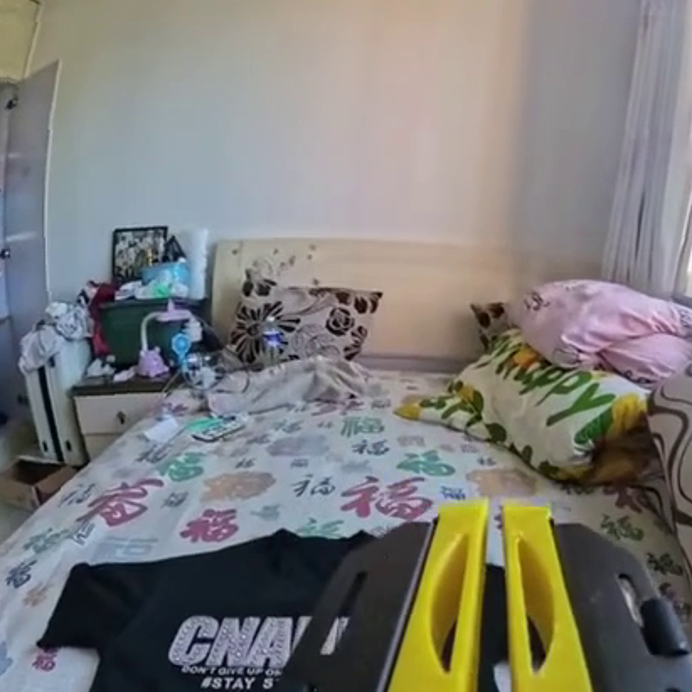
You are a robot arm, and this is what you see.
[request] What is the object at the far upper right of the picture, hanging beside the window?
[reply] A light-coloured curtain
[request] Calculate the distance from the surface at (605,404) to the surface at (447,186). Answer in a sentence.
[reply] The Euclidean distance from the surface at (605,404) to the surface at (447,186) measures 6.0 feet.
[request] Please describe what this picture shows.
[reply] The picture shows a bedroom in which a yellow and black gripper is positioned above a bed holding a black T-shirt, several patterned pillows and other items, with a cluttered nightstand beside it.
